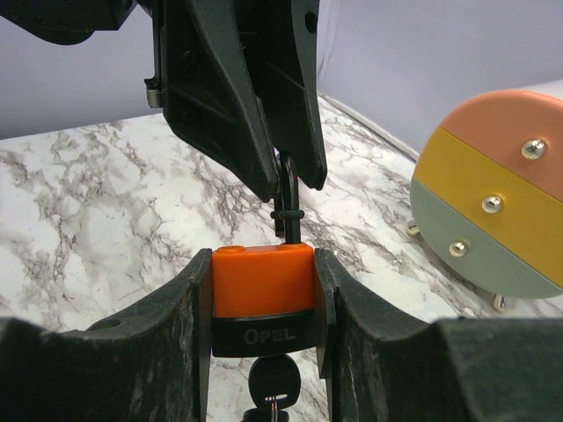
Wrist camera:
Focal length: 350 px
The estimated distance from the orange padlock at (262, 281) to the spot at pixel (549, 232) is 36.3 cm.
Straight-line distance, the black-headed key at (273, 382) to the spot at pixel (374, 360): 8.8 cm.
The orange padlock at (262, 281) is more remote from the camera than the spot at pixel (374, 360) by 7.4 cm.
In this image, the depth of the spot at pixel (530, 111) is roughly 34.4 cm.
The spot at pixel (549, 232) and the black-headed key at (273, 382) differ in depth, and the closer of them is the black-headed key at (273, 382).
